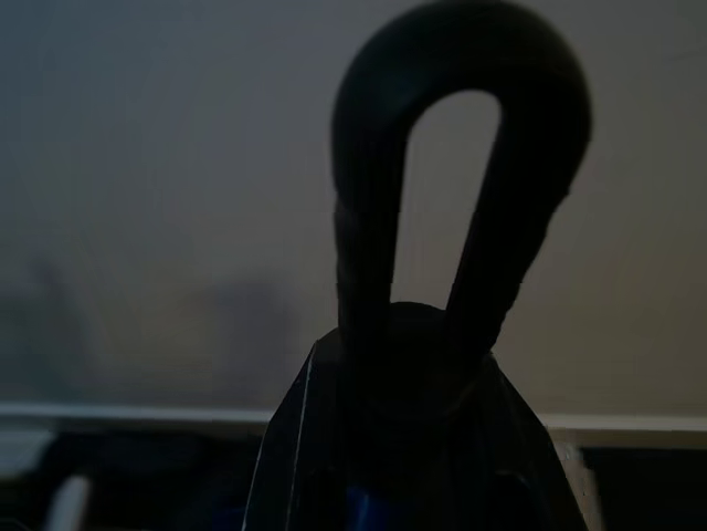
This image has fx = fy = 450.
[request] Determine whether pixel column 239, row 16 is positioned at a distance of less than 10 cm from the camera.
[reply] No.
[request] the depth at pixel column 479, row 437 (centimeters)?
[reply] Approximately 6.9 cm.
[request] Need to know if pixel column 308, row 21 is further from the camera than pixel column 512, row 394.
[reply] Yes.
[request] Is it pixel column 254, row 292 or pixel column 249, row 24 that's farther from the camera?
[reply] Pixel column 254, row 292.
